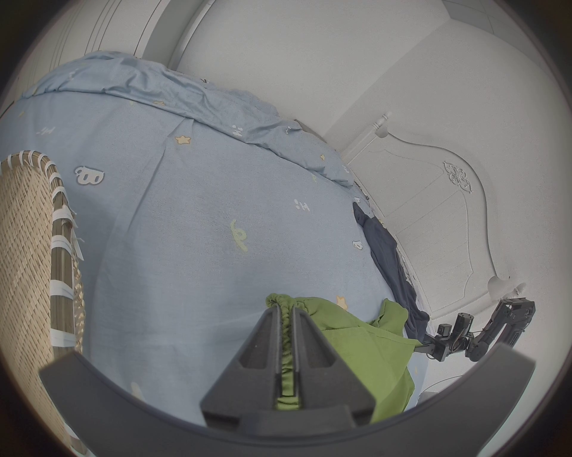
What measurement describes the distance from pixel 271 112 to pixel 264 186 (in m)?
0.449

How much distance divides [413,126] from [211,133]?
4.030ft

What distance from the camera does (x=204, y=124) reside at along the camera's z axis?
0.330m

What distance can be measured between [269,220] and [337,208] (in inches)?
13.11

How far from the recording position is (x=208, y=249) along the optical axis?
17.7cm

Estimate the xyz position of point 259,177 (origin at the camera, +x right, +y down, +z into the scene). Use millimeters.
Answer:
(-60, -115, 336)

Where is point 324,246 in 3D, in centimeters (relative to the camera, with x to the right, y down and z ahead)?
(8.6, 4.0, 33.9)

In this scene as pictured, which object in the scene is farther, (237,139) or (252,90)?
(252,90)

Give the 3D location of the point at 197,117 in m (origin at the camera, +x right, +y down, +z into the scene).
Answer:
(-0.225, -0.287, 0.311)

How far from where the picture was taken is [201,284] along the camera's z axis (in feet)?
0.493

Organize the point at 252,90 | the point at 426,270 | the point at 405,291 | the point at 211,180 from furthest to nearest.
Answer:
the point at 252,90 → the point at 426,270 → the point at 405,291 → the point at 211,180

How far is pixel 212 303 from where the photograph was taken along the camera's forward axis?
145 mm

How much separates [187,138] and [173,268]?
0.277 meters

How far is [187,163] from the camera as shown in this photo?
0.227m

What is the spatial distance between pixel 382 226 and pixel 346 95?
134.6 cm

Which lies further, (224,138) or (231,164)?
(224,138)

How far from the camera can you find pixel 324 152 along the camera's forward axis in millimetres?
648

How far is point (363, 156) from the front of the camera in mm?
1053

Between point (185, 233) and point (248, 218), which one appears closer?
point (185, 233)

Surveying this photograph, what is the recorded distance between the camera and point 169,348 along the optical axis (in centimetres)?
9.5

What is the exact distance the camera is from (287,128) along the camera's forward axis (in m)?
0.524

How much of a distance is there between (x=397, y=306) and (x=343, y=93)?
1758 mm

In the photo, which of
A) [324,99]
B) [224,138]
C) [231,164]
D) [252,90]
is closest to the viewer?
[231,164]
